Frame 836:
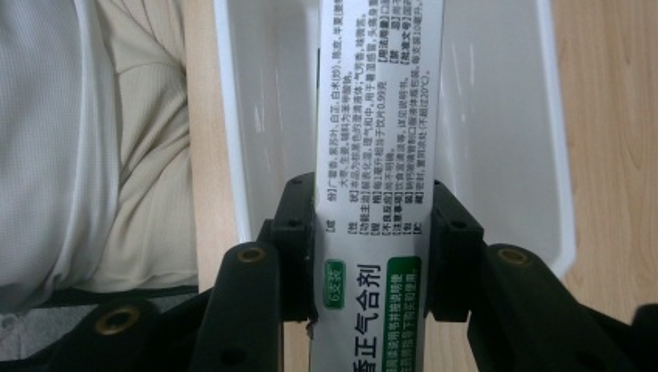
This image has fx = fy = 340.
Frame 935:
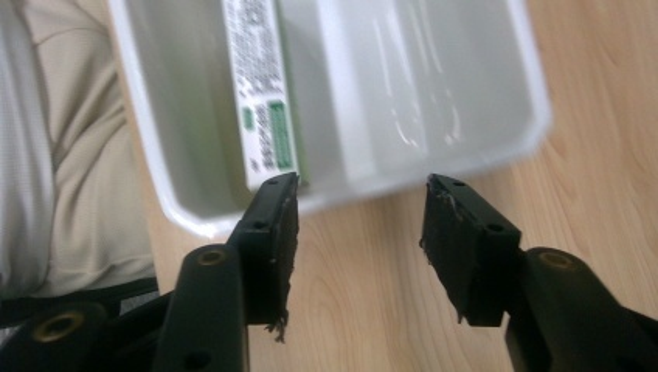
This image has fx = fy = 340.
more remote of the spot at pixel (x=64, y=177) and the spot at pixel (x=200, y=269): spot at pixel (x=64, y=177)
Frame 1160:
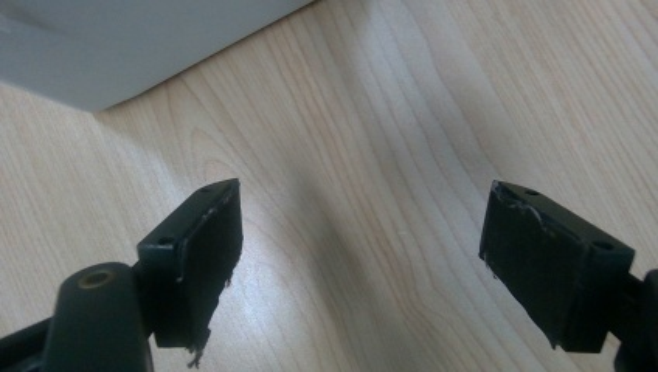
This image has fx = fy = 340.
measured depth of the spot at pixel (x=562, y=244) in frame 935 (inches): 11
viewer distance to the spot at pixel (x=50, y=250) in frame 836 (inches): 12
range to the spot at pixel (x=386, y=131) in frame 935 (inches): 11
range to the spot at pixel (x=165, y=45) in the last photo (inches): 5
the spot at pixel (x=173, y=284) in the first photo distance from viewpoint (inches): 15
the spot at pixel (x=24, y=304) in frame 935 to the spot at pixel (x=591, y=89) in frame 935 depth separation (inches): 3
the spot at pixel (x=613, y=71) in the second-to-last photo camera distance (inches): 11
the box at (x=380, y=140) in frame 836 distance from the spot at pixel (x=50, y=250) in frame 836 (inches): 14
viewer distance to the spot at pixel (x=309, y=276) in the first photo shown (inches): 3
